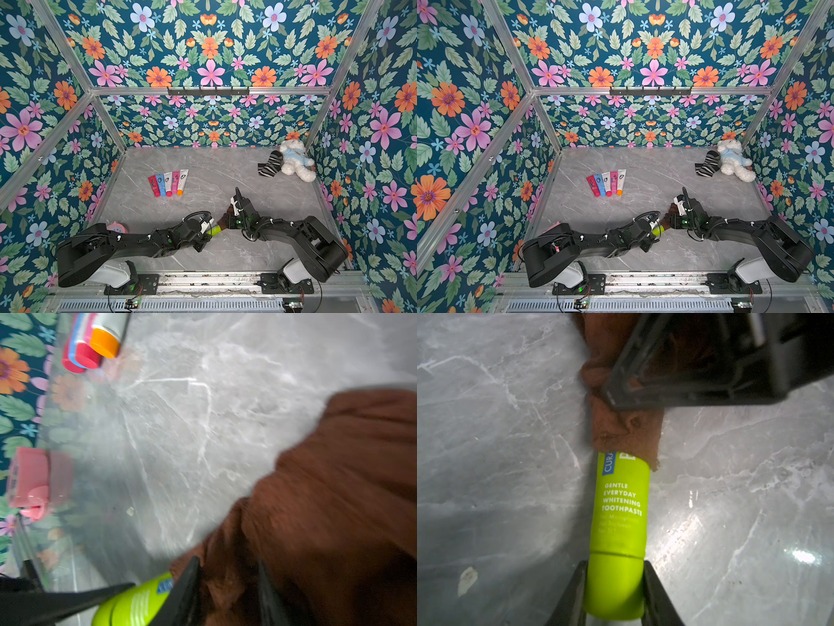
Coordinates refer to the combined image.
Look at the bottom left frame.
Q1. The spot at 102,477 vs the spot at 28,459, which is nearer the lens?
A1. The spot at 102,477, by the look of it.

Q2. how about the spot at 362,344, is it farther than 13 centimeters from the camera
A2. No

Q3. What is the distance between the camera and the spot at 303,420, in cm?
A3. Estimated at 9.2 centimeters.

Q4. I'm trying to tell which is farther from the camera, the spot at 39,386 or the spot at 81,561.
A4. It would be the spot at 39,386.

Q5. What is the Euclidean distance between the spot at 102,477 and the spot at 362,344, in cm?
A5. Just about 26.3 centimeters.

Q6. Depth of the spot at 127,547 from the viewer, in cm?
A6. Approximately 18.4 centimeters.

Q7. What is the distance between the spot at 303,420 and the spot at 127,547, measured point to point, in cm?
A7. Just about 18.9 centimeters.

